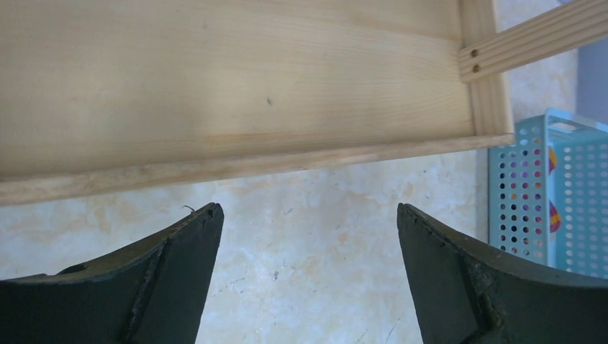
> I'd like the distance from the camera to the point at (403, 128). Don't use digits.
Thirty-nine centimetres.
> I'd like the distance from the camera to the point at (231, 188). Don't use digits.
Twenty-nine centimetres.
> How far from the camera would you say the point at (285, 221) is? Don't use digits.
Thirty-one centimetres.
